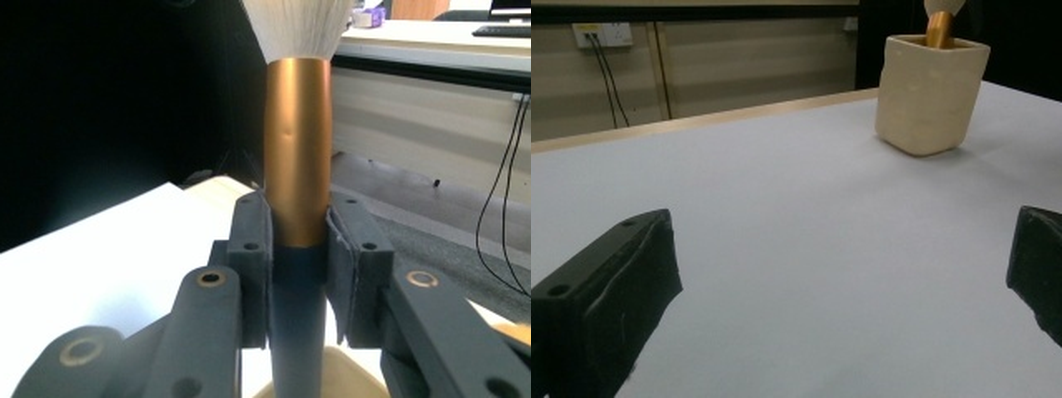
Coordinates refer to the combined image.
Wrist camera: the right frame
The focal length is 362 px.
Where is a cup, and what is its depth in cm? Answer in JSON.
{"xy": [930, 93], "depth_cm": 33.9}
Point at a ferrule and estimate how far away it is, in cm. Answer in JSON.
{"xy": [938, 30], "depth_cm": 33.8}
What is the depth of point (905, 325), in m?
0.198
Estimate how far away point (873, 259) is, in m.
0.243
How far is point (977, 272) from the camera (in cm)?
23.6
